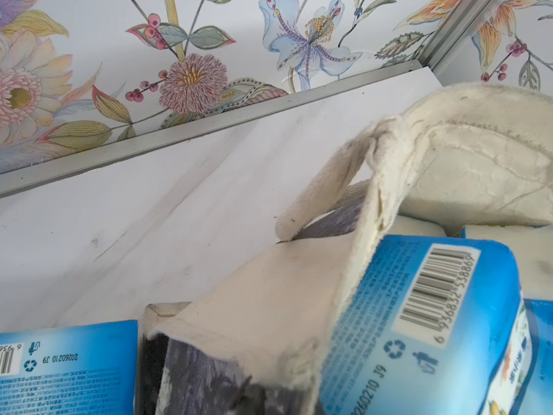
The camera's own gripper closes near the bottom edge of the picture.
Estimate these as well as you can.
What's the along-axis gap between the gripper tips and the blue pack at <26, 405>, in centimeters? 8.5 centimeters or so.
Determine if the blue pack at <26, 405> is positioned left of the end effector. Yes.
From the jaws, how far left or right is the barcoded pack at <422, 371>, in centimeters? 4.6 centimeters right, approximately.
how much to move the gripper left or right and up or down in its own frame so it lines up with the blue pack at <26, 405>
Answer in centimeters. Shift 17.4 centimeters left and 12.4 centimeters down.
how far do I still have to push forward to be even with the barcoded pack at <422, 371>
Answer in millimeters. The barcoded pack at <422, 371>: 14 millimeters.
